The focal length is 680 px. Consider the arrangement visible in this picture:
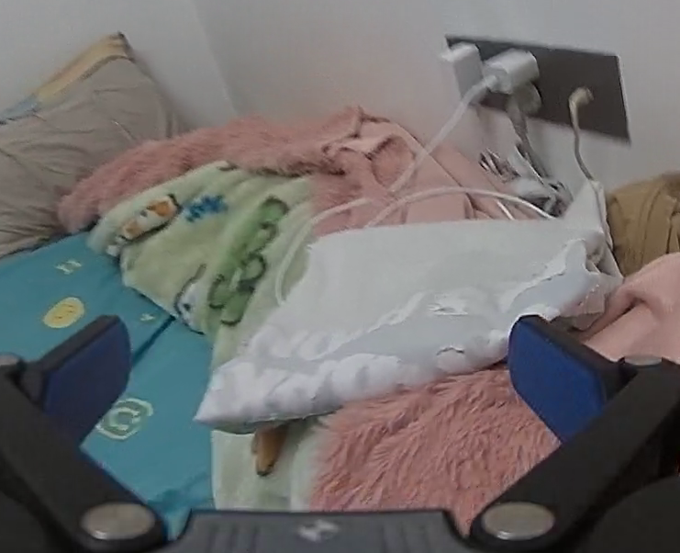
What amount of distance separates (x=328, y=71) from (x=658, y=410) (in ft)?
3.460

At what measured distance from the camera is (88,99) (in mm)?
1319

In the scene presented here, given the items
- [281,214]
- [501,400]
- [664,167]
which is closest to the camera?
[501,400]

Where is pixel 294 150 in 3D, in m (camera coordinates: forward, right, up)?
(0.824, -0.056, 0.154)

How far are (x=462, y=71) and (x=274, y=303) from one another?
0.320 meters

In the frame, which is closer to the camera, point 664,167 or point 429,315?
point 429,315

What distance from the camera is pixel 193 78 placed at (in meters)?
1.551

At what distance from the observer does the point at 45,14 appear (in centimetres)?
133.4

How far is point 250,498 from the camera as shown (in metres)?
0.537

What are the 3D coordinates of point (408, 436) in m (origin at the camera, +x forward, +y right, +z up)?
(0.366, 0.037, -0.088)

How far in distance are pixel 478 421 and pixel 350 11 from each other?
718mm

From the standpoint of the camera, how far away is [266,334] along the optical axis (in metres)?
0.522

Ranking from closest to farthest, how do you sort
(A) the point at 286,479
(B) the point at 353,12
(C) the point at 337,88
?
(A) the point at 286,479 → (B) the point at 353,12 → (C) the point at 337,88

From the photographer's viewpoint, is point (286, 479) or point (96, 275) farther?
point (96, 275)

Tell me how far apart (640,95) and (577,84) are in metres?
0.074

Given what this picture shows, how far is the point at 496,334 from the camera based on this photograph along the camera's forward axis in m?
0.391

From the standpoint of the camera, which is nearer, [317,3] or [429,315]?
[429,315]

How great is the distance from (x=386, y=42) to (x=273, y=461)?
23.47 inches

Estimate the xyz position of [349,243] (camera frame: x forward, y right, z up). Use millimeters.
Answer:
(602, 8, 29)

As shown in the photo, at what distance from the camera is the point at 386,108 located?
97.7cm

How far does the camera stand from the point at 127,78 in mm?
1368

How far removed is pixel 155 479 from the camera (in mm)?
671

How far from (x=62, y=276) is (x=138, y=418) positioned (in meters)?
0.462
